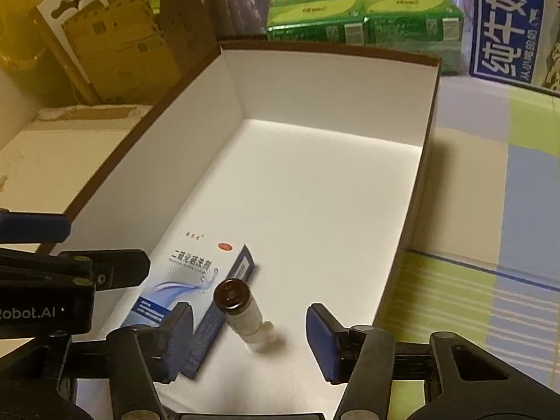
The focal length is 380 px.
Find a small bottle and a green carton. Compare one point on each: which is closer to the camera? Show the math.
Small bottle: pixel (235, 301), depth ≈ 22.8 cm
Green carton: pixel (335, 21), depth ≈ 41.0 cm
Compare the depths: 22.8 < 41.0
Closer to the camera: small bottle
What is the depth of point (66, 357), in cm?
7.9
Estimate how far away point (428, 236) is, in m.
0.31
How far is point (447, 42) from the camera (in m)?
0.40
